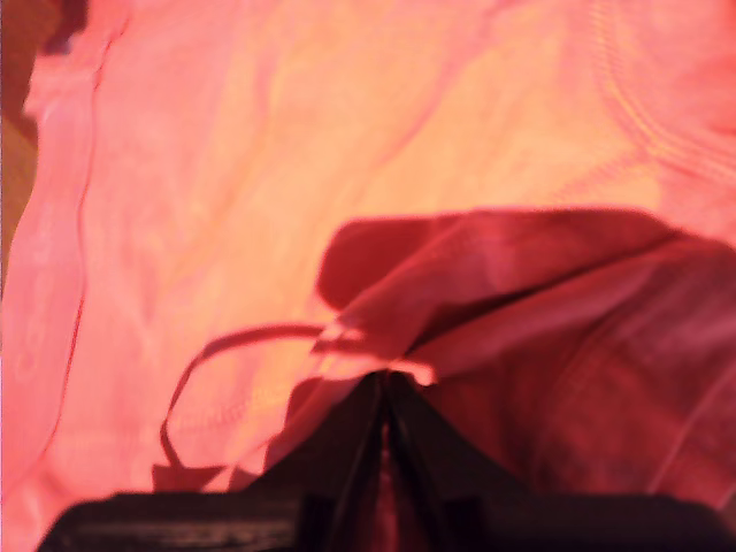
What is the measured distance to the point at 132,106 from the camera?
0.179 m

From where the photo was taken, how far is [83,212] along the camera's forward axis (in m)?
0.182

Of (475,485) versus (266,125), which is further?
(266,125)

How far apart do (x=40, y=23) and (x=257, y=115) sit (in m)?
0.115

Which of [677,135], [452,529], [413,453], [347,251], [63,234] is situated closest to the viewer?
[452,529]

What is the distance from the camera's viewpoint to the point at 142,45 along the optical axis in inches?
7.11

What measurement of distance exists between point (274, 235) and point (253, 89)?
0.153 ft

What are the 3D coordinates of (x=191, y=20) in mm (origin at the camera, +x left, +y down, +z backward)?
(60, -85, -173)

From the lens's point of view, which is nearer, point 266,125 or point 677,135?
point 677,135

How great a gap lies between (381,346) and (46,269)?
0.127 m

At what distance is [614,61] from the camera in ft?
0.411

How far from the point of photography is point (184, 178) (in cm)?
16.9

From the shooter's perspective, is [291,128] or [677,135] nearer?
[677,135]

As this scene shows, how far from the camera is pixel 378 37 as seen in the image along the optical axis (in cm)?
14.7

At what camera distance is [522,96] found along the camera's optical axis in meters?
0.133

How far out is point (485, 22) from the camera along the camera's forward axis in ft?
0.447

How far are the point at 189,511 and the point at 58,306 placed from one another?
15.5 centimetres

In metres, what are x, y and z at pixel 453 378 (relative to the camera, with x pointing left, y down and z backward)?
(-0.020, 0.026, -0.129)

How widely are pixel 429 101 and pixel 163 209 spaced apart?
9.2 cm

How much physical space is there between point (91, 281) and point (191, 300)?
42 millimetres

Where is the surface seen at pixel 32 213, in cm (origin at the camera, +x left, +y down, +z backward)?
(12.3, -2.3, -18.9)

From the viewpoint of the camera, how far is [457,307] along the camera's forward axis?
0.131m

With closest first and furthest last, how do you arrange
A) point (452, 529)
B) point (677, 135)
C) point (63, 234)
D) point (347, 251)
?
1. point (452, 529)
2. point (677, 135)
3. point (347, 251)
4. point (63, 234)
